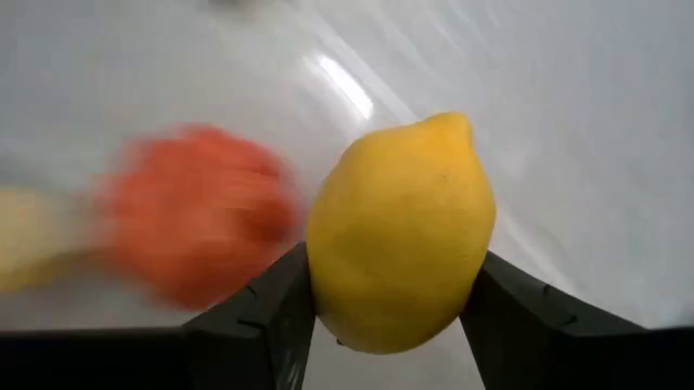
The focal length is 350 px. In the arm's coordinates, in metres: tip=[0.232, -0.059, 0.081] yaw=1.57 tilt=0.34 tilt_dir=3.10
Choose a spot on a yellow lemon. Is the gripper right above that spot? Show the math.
Yellow lemon: at (401, 234)
Going straight down, the gripper lands at: (381, 255)
Error right in the picture ≈ 0.001 m
Error up in the picture ≈ 0.011 m
Picture right, in the arm's axes = (cos(yaw), sin(yaw)) = (cos(1.57), sin(1.57)) = (0.001, 1.000)
Picture up, in the arm's axes = (-sin(yaw), cos(yaw)) = (-1.000, 0.001)
Move = error right × picture right + error up × picture up = 0.001 × (0.001, 1.000) + 0.011 × (-1.000, 0.001) = (-0.011, 0.001) m
New position = tip + move = (0.232, -0.059) + (-0.011, 0.001) = (0.221, -0.058) m
Distance to move = √((-0.011)² + 0.001²) = 0.011 m
Lined up (within 0.02 m)? 0.011 < 0.02, so yes
